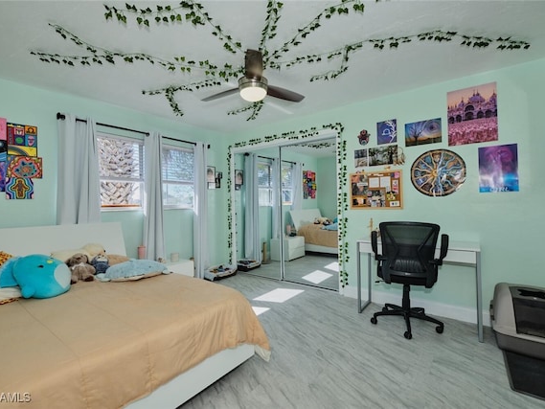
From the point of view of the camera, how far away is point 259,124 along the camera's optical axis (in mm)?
4467

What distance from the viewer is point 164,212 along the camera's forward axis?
161 inches

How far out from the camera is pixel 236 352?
1.96m

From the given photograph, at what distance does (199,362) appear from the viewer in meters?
1.66

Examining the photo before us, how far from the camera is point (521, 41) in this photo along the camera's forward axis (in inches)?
87.5

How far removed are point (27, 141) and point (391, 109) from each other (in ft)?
13.7

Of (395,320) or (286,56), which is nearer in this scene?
(286,56)

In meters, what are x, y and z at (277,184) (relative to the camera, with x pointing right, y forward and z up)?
(0.08, 4.57, 0.35)

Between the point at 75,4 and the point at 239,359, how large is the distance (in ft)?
8.90

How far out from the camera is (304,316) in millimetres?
3012

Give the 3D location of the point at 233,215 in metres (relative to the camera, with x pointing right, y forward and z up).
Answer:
(-0.74, 4.95, -0.20)

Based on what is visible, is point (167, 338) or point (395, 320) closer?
point (167, 338)

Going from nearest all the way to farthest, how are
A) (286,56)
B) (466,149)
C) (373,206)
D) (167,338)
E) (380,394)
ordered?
1. (167,338)
2. (380,394)
3. (286,56)
4. (466,149)
5. (373,206)

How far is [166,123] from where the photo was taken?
160 inches

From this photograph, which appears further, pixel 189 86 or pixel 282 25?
pixel 189 86

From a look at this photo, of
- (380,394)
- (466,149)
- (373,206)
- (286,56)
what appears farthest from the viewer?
(373,206)

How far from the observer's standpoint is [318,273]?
4.57m

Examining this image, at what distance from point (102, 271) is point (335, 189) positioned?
3.05m

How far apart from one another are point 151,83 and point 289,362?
3.07m

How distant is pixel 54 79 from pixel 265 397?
139 inches

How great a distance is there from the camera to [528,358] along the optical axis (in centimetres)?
215

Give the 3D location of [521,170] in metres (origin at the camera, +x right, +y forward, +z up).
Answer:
(2.45, 2.60, 0.34)

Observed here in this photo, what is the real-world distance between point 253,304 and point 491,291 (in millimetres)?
2624
